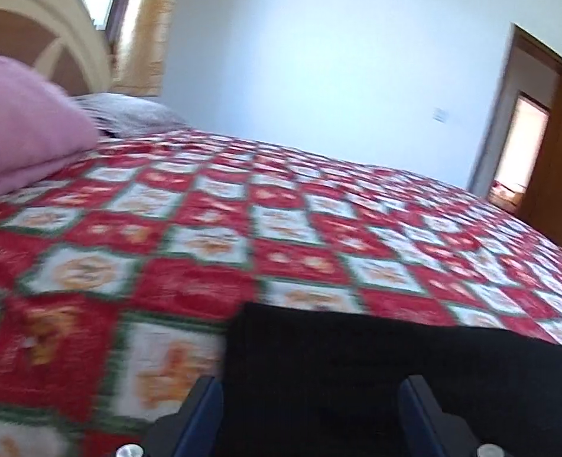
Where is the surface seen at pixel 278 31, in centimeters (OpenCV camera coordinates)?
(-4.2, -133.6, 218.7)

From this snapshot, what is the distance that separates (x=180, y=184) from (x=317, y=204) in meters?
0.236

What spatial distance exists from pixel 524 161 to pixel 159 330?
5405mm

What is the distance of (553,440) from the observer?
0.533 ft

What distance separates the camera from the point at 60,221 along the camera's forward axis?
1.103ft

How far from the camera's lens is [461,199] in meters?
1.327

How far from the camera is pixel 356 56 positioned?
7.457 feet

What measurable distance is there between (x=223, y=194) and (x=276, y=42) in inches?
79.99

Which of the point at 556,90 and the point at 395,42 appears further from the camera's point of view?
the point at 556,90

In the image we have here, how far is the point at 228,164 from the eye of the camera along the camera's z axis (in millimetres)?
827

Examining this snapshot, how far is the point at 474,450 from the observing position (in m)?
0.061

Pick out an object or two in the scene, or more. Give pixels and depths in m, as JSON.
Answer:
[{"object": "black pants", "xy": [378, 389], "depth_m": 0.194}, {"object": "bed", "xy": [94, 265], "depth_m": 0.275}]

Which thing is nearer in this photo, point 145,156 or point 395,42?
point 145,156

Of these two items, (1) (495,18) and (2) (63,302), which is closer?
(2) (63,302)

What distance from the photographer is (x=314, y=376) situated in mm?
199

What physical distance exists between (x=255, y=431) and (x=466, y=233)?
71.6 cm

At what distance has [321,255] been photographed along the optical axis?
0.408m

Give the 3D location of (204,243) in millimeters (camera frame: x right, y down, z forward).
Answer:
(-78, 14, 365)
